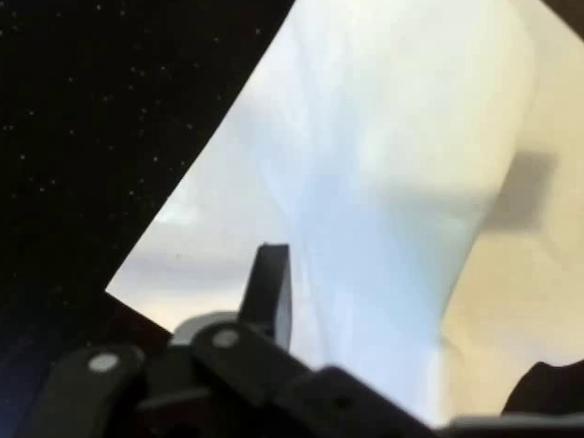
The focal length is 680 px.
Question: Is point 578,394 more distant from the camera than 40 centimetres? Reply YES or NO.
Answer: NO

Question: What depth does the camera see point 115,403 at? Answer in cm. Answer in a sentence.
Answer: From the lens, point 115,403 is about 10.1 centimetres away.

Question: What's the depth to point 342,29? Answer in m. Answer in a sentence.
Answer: Point 342,29 lies at roughly 0.197 metres from the camera.

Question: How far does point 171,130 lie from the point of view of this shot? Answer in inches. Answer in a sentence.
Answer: Point 171,130 lies at roughly 8.4 inches from the camera.

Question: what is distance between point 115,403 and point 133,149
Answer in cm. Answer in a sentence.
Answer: As the crow flies, point 115,403 to point 133,149 is 12.9 centimetres.

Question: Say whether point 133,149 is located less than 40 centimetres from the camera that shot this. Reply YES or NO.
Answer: YES

